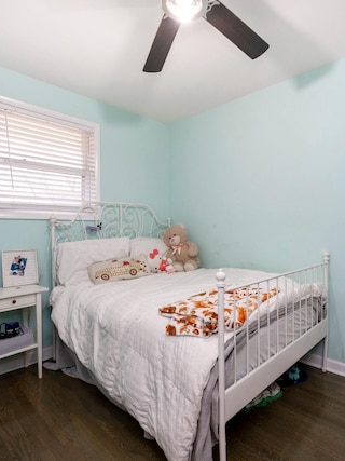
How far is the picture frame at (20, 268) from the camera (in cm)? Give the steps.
Edge pixels: (1, 268), (38, 268)
True span ≈ 29.4 cm
Span in the image = 38 − 1 = 37 px
Focal length ≈ 290 px
Distance from the camera = focal length × true span / span in the image = 290 × 29.4 / 37 = 230.4 cm
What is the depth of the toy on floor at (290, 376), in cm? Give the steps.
Edge pixels: (276, 380), (306, 371)
True span ≈ 23.7 cm
Span in the image = √((306 − 276)² + (380 − 371)²) = 31 px
Distance from the camera = focal length × true span / span in the image = 290 × 23.7 / 31 = 221.7 cm
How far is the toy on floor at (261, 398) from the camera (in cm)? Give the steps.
Edge pixels: (244, 411), (280, 386)
True span ≈ 28.3 cm
Span in the image = √((280 − 244)² + (411 − 386)²) = 44 px
Distance from the camera = focal length × true span / span in the image = 290 × 28.3 / 44 = 186.5 cm
